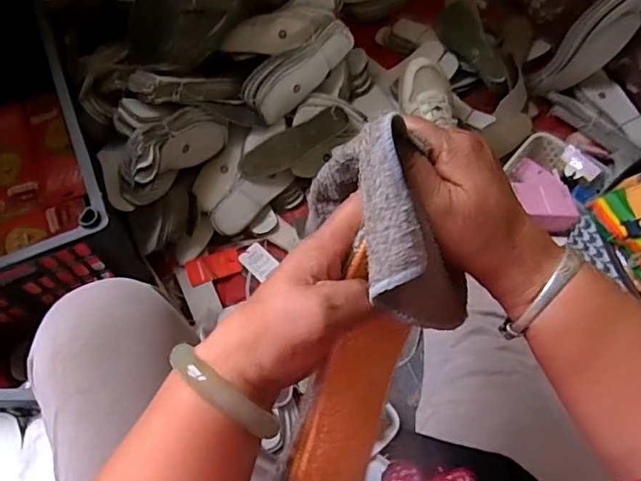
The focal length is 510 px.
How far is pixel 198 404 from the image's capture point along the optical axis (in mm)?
263

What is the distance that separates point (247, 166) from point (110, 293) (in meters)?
0.543

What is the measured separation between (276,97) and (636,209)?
0.599 metres

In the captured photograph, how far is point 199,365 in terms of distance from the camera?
10.84 inches

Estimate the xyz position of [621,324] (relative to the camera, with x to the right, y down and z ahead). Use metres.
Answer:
(0.154, 0.043, 0.268)

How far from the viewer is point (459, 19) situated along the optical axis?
3.470 feet

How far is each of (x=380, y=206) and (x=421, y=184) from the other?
0.033 metres

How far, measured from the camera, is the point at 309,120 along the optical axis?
0.957m

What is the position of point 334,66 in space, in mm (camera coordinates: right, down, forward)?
(27, -337, 996)

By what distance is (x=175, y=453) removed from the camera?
10.02 inches

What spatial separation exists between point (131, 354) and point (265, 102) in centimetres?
64.0

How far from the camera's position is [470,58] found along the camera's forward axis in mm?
1046

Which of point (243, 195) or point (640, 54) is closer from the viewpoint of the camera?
point (243, 195)

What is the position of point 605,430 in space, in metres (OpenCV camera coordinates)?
(0.153, 0.101, 0.279)

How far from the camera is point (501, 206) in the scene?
260mm

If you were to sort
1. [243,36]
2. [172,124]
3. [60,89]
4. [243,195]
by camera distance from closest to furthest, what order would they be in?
1. [60,89]
2. [172,124]
3. [243,195]
4. [243,36]

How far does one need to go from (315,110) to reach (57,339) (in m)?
0.687

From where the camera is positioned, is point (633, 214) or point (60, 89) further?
point (60, 89)

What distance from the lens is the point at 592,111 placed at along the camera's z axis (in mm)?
1031

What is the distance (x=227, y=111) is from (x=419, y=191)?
2.398ft

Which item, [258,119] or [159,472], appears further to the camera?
[258,119]

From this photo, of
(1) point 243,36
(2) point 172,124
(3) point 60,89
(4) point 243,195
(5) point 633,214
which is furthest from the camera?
(1) point 243,36

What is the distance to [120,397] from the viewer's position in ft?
1.226
